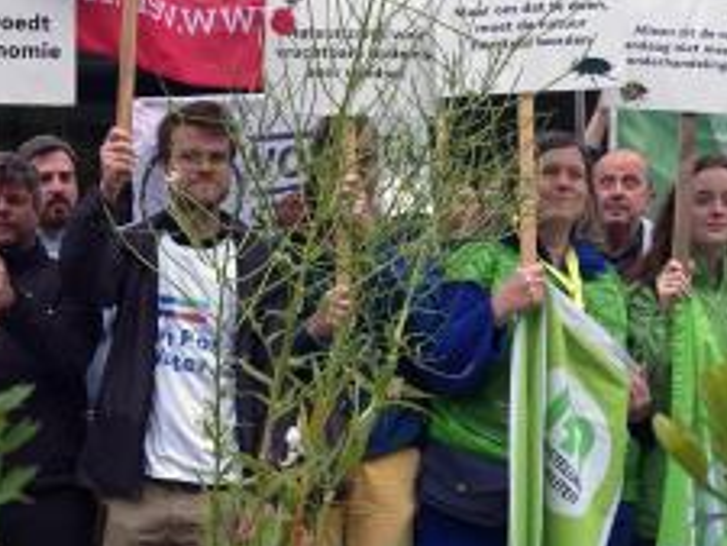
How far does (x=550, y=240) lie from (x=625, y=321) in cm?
29

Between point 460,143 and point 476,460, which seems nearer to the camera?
point 460,143

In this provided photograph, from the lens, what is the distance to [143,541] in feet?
14.9

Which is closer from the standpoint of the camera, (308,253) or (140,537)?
(308,253)

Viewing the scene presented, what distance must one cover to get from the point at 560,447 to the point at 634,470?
1.27 ft

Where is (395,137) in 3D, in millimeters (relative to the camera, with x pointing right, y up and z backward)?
(44, 190, -2588)

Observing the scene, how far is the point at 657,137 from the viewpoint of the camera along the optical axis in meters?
8.43

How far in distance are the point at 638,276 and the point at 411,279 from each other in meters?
3.08

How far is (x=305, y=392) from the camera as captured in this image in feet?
6.83

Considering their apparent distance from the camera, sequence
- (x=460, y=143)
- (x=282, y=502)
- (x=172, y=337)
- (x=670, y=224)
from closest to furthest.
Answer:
(x=282, y=502)
(x=460, y=143)
(x=172, y=337)
(x=670, y=224)

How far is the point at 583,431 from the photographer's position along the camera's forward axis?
4.72m

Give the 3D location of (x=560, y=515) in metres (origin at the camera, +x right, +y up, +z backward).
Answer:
(0.49, -0.61, -4.72)

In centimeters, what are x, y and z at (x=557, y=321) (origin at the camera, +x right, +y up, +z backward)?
(48, -12, -469)

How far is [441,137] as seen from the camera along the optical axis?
253 cm

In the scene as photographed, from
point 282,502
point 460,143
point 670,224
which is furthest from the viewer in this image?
point 670,224

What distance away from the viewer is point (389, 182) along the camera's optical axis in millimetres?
2528

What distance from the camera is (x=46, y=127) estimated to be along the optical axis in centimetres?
947

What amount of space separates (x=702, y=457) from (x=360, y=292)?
2.25ft

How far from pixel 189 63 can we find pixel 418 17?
2.56 metres

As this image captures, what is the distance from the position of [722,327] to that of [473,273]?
64 cm

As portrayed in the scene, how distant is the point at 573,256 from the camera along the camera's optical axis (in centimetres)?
490

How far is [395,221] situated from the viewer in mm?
2356
